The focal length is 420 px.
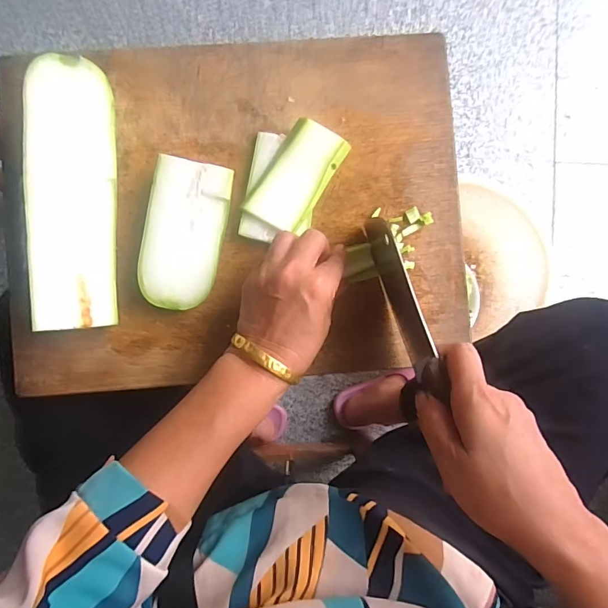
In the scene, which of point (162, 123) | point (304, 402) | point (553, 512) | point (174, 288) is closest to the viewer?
point (553, 512)

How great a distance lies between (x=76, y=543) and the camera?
23.4 centimetres

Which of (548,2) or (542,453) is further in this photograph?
(548,2)

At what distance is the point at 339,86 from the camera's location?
386 mm

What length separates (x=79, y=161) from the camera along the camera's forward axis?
13.09 inches

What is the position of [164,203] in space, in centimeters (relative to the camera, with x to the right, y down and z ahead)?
(-11.4, -8.2, 34.8)

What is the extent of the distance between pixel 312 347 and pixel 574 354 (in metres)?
0.260

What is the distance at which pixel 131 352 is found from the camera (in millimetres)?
360

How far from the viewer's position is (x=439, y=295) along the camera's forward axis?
37.1 centimetres

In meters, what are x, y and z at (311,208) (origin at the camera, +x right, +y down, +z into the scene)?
(0.007, -0.082, 0.364)

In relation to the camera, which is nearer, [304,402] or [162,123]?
[162,123]

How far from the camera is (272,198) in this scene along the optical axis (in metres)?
0.354

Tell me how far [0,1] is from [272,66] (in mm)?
787

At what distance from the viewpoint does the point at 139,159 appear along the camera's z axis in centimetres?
37.6

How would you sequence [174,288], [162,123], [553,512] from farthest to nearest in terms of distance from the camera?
[162,123]
[174,288]
[553,512]

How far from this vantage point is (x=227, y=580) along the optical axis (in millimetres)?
280

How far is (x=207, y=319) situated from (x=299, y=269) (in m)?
0.112

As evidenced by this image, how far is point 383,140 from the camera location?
381mm

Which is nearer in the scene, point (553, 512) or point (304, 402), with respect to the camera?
point (553, 512)

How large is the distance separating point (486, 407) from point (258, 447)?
508 millimetres

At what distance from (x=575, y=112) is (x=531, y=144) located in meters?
0.114

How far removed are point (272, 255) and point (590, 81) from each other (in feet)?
2.773

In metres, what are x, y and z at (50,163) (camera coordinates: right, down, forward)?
(-0.192, -0.106, 0.324)
